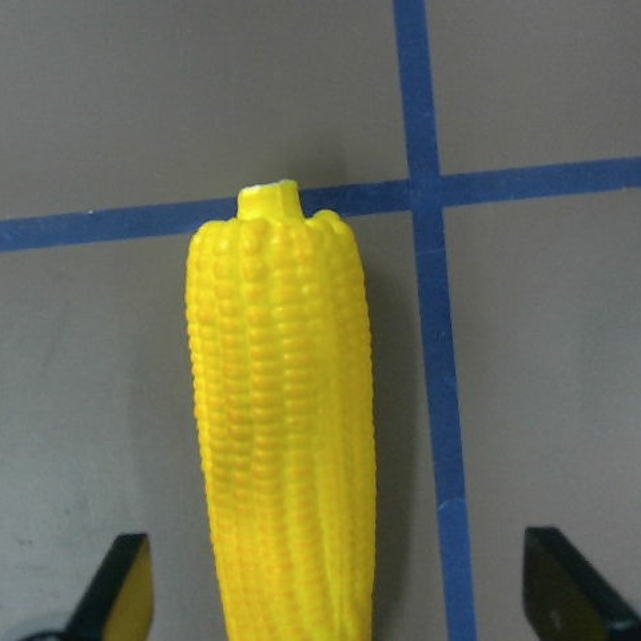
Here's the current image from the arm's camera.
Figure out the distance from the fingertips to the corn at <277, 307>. It's 63 mm.
